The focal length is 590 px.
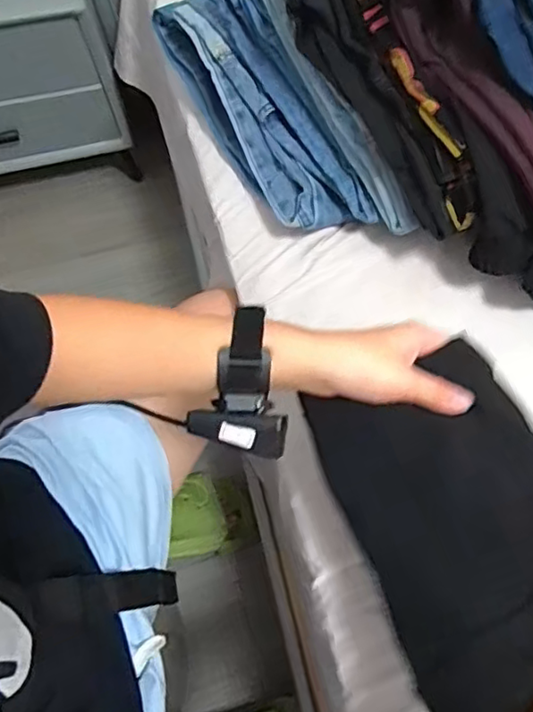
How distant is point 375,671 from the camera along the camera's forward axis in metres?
0.529

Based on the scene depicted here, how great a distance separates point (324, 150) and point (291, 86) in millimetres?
72

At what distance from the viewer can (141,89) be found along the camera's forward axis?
961 mm

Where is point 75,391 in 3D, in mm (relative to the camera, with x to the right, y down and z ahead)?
(-124, 15, 408)

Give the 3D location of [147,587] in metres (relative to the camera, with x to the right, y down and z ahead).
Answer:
(-0.105, 0.196, 0.589)

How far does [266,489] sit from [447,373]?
1.302ft

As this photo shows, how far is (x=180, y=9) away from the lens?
1.989 ft

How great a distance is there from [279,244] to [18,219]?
0.832m

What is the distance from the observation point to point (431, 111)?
459mm

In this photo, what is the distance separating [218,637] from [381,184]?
78.3 cm

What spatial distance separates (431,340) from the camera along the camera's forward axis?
1.415 ft

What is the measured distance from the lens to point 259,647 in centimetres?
101.5

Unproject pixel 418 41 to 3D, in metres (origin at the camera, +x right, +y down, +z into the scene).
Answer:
(0.129, -0.269, 0.454)

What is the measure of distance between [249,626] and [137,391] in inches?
28.53

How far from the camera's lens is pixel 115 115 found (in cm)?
104.9

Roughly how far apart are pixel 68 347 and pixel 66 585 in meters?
0.205

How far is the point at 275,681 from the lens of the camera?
99.5 cm

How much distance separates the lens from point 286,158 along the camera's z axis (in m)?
0.593
